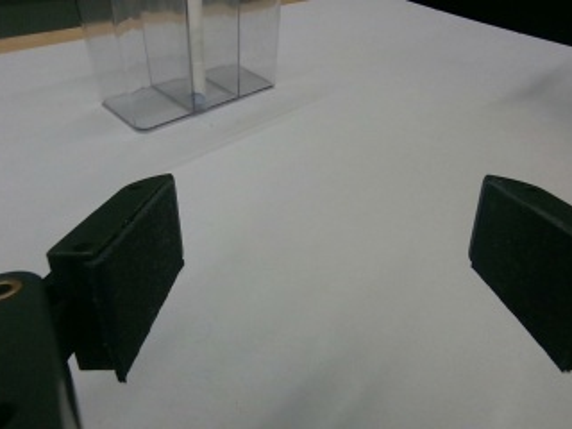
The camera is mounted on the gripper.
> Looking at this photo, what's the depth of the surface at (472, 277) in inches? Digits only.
7.4
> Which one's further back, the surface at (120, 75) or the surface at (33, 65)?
surface at (33, 65)
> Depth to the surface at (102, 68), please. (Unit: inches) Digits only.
10.3
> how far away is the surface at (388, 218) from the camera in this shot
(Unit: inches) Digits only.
8.5
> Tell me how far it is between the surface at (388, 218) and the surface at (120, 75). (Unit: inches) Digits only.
7.4
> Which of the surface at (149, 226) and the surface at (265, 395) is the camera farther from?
surface at (265, 395)
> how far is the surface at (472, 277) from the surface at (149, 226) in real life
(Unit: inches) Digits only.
6.3
